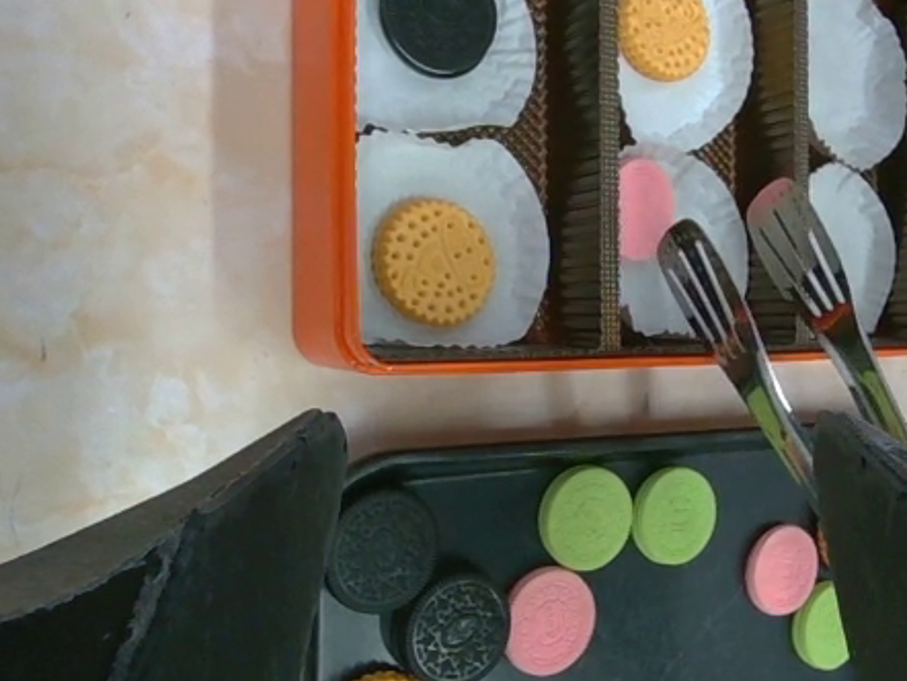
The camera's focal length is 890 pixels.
In which direction, leftward or rightward from the camera, would a sideways sweep of the white paper liner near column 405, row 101 bring it into contact with the green cookie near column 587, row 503?
(A) rightward
(B) leftward
=> (A)
With the camera turned upside down around its lens axis, which side of the green cookie would the white paper liner be on, left or right?
(A) left
(B) right
=> (B)
If you index the photo as a matrix with rows counted from the top, does the green cookie sit in a later row than the white paper liner?
(A) yes
(B) no
=> (A)
